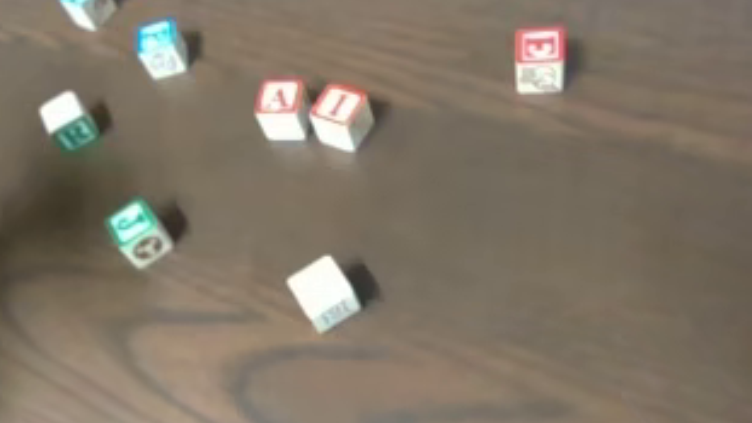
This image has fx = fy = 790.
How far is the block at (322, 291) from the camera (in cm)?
48.4
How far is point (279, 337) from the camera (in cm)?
49.7
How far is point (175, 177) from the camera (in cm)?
58.1
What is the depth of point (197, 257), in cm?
54.3
